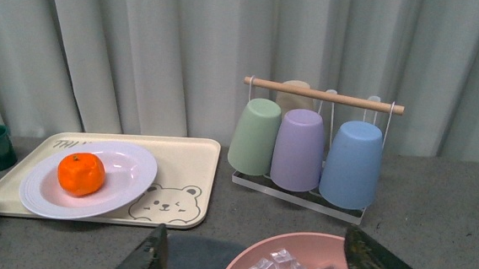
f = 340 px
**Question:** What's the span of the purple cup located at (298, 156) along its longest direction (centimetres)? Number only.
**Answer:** 12.2

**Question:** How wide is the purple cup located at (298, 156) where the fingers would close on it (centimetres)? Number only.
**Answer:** 6.8

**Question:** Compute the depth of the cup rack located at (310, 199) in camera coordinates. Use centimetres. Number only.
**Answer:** 53.9

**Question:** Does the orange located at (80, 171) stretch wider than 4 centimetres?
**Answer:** Yes

